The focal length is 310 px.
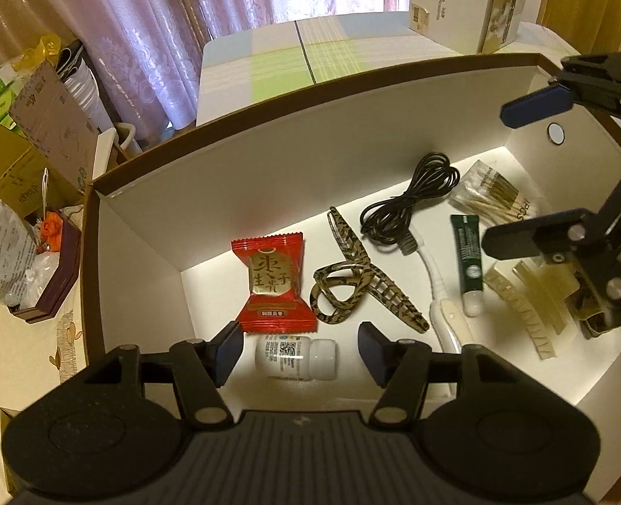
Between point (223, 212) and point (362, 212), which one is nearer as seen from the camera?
point (223, 212)

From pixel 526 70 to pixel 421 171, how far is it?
0.14 m

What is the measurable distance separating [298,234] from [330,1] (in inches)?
54.03

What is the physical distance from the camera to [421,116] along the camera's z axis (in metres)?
0.19

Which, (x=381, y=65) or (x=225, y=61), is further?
(x=225, y=61)

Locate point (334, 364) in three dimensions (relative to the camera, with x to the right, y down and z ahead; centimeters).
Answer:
(1.5, 6.9, 18.2)

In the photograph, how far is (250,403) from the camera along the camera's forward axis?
184 mm

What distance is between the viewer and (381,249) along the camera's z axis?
22.4 centimetres

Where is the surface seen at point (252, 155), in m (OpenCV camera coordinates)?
(-0.032, -0.054, 0.163)

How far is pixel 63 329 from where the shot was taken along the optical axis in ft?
1.71

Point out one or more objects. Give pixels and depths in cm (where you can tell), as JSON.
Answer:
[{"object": "small white pill bottle", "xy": [296, 357], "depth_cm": 17.6}, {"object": "pale comb clip", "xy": [529, 307], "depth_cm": 17.2}, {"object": "green tube", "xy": [467, 258], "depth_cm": 20.6}, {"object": "red snack packet", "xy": [272, 285], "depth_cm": 19.2}, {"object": "white handle", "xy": [443, 307], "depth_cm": 19.3}, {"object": "coiled black cable", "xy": [413, 196]}]

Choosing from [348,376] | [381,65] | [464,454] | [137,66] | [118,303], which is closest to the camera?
[464,454]

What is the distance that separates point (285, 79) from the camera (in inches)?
13.15

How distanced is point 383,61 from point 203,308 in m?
0.36

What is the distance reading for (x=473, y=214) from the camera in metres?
0.23

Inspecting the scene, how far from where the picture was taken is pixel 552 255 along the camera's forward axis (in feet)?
0.30

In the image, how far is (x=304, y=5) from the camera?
3.402 ft

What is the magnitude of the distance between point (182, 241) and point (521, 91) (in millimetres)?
303
